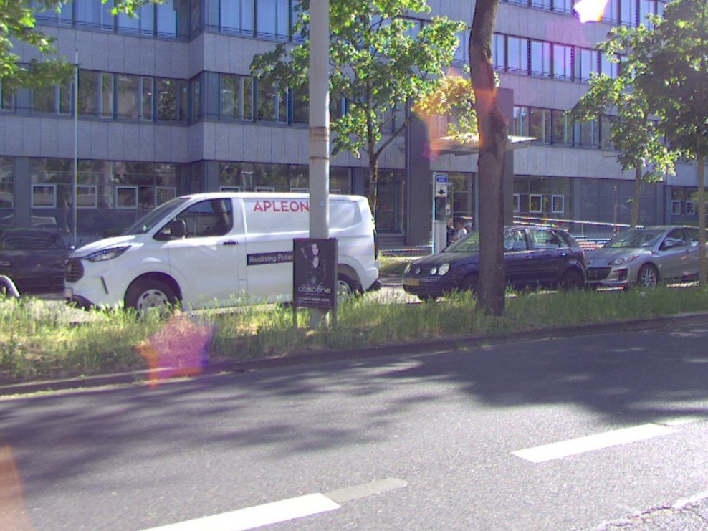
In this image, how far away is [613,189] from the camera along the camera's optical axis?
44.1 metres

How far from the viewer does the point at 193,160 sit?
3288 cm

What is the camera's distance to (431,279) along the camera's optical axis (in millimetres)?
12963

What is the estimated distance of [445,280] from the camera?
507 inches

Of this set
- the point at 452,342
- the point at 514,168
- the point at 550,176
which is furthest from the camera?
the point at 550,176

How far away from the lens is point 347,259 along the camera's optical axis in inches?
465

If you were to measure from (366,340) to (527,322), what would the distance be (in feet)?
9.07

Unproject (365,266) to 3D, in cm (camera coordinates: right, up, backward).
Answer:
(18, -2, -1204)

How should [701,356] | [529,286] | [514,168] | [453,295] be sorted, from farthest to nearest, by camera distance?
1. [514,168]
2. [529,286]
3. [453,295]
4. [701,356]

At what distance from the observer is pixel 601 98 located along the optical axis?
28.3 meters

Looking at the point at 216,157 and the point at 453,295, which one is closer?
the point at 453,295

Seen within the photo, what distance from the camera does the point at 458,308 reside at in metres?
10.8

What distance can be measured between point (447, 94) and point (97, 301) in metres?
16.2

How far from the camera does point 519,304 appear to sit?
37.7ft

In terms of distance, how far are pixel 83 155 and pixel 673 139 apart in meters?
24.5

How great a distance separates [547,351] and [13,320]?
6767mm

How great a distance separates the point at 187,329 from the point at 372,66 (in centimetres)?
1596

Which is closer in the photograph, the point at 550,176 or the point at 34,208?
the point at 34,208

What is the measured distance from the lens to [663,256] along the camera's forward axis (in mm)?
15795

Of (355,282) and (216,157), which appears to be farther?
(216,157)

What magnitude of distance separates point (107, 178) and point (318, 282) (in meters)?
24.6

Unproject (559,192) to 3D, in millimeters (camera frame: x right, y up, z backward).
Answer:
(12191, 4164, -41736)

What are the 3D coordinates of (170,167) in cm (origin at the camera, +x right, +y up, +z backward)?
(-961, 493, -3655)
